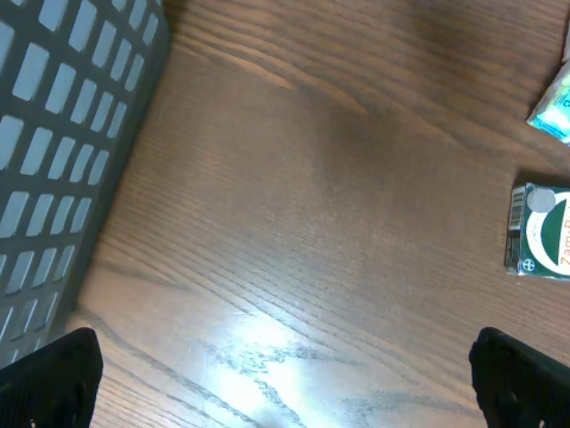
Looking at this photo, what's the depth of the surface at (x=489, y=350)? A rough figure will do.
Looks like 88 millimetres.
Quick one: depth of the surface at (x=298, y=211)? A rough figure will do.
It's roughly 305 millimetres from the lens.
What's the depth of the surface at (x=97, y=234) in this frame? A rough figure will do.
318 millimetres, roughly.
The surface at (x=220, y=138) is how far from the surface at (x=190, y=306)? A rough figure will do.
I get 138 millimetres.
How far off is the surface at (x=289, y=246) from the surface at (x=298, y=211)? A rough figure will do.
roughly 29 millimetres
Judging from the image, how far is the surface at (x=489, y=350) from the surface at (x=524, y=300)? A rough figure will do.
About 234 millimetres apart.
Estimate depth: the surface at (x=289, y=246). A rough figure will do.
Around 304 millimetres.
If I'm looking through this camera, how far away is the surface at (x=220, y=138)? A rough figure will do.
The camera is 315 millimetres from the surface at (x=220, y=138).
